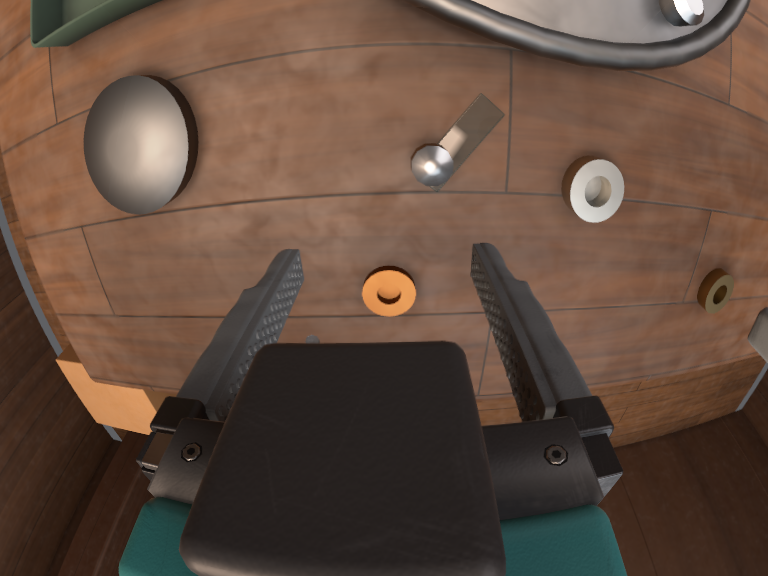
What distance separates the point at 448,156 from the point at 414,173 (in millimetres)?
28

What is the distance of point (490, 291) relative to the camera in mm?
131

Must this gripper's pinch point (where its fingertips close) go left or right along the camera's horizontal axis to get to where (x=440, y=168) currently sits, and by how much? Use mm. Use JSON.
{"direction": "right", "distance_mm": 40}

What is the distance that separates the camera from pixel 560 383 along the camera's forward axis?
8.1 centimetres

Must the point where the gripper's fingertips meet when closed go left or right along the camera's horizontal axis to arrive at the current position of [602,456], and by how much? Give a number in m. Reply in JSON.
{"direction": "right", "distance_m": 0.046}

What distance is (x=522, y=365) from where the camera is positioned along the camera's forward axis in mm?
94

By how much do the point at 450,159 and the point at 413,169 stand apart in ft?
0.094

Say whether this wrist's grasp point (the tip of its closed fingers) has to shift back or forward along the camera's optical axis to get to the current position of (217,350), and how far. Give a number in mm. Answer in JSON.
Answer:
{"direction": "back", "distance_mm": 68}

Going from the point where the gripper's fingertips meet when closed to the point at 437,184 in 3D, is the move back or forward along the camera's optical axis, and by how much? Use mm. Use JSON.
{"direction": "forward", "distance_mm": 92}

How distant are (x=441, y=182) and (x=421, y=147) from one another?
1.20 inches

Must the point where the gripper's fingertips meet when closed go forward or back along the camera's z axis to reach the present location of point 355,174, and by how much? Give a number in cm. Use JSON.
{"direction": "forward", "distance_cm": 10.8}

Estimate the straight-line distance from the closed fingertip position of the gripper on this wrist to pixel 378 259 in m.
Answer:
0.147

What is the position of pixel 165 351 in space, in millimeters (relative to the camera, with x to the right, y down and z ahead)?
(-270, 78, 381)

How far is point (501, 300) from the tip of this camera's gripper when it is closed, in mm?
66

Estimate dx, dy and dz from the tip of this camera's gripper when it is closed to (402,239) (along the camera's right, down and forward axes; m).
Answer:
(0.015, -0.029, 0.136)

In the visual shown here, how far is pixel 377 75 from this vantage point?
0.236m

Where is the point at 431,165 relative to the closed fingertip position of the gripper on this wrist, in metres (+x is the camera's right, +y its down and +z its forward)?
(0.033, -0.076, 0.079)

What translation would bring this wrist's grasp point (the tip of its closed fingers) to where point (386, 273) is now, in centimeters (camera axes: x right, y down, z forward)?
(0.1, 0.0, 14.2)

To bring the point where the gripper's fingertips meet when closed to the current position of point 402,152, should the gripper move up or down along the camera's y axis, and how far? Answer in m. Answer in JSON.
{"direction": "up", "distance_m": 0.093}

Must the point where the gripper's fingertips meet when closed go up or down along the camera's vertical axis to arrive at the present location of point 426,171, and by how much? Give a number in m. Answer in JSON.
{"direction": "up", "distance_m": 0.072}
